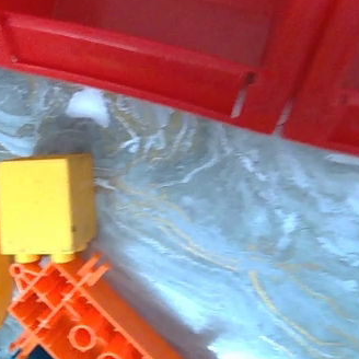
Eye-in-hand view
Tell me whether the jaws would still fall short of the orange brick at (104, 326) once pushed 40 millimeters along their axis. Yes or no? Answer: Yes
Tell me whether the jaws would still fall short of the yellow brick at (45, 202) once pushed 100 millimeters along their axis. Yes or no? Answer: No
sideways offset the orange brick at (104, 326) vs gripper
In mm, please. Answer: Left: 25 millimeters
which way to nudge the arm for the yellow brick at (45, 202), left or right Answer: Left
